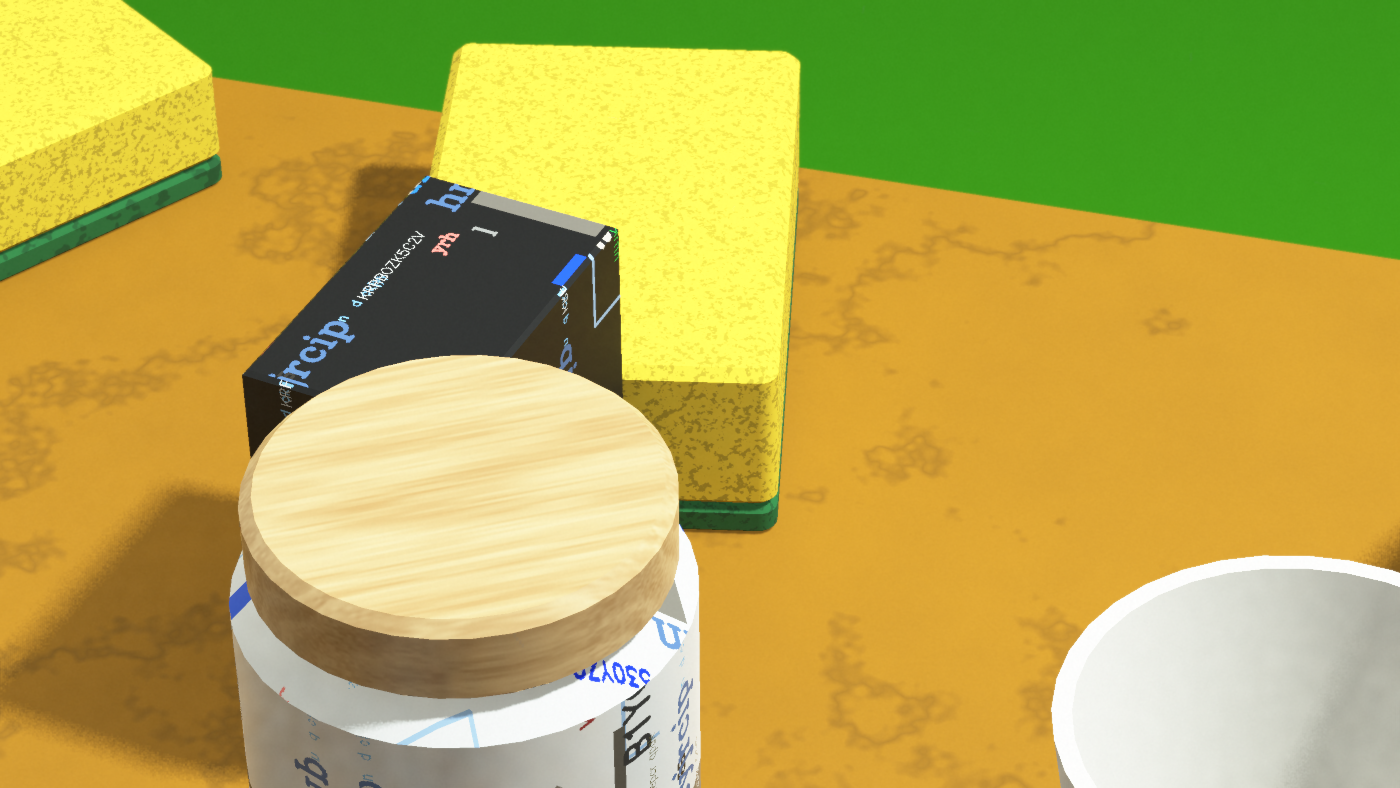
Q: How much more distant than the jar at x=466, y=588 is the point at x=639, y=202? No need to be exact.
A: 20 centimetres
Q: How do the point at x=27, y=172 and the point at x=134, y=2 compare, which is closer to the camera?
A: The point at x=27, y=172
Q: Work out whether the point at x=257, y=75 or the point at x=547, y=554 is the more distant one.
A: The point at x=257, y=75
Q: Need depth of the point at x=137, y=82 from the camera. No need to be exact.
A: 78 centimetres
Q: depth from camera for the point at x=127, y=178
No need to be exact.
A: 79 centimetres
